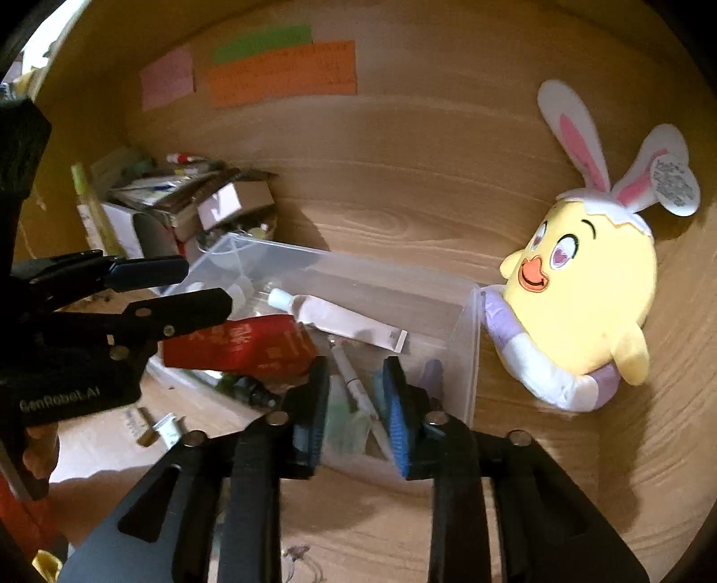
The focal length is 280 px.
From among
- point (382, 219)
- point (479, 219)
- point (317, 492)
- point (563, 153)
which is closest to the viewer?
point (317, 492)

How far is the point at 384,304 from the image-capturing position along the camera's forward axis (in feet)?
0.880

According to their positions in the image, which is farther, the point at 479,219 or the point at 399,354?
the point at 479,219

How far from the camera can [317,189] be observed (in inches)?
12.69

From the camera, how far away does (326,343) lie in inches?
10.34

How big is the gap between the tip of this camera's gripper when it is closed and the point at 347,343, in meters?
0.131

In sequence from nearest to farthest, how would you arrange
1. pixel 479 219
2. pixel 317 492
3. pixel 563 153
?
pixel 317 492, pixel 563 153, pixel 479 219

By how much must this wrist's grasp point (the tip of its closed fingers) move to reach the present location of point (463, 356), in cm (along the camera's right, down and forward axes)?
(8.0, 0.7, 6.1)

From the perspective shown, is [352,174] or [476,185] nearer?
[476,185]

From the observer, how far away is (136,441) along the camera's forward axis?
168 millimetres

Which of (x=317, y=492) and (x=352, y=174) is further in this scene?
(x=352, y=174)

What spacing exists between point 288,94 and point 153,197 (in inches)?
7.87

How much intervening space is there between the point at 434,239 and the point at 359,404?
20.8cm

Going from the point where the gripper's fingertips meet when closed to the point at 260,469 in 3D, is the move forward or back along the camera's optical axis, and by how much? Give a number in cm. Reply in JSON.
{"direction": "back", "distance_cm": 7.5}

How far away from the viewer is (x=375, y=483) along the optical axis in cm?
17.1

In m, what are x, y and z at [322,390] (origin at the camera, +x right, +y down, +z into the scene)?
(-0.011, 0.033, 0.094)

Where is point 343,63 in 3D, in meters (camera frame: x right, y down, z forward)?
(-0.010, -0.240, 0.208)

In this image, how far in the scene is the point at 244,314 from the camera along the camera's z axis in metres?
0.297

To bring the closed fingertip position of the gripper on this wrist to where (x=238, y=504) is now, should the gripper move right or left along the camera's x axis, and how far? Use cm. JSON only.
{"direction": "left", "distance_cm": 2.5}

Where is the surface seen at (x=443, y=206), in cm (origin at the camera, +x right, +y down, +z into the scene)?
(10.0, -10.1, 28.4)

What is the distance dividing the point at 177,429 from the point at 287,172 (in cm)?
31.3

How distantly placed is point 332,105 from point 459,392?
0.296m

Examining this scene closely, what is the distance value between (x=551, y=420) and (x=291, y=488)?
0.774ft

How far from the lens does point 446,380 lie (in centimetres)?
21.0

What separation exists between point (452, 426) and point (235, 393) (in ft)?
0.579

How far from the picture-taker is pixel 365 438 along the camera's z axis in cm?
19.3

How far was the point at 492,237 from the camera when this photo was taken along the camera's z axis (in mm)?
283
